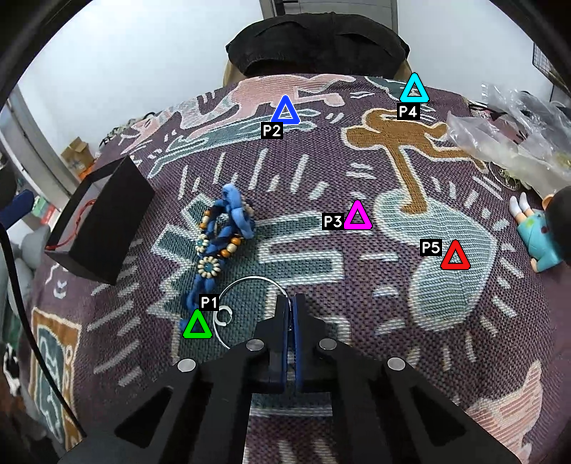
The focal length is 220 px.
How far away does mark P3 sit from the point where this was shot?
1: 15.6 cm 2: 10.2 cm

1: 15.6 cm

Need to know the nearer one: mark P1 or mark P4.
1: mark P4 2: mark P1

2: mark P1

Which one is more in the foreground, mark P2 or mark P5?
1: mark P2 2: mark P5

2: mark P5

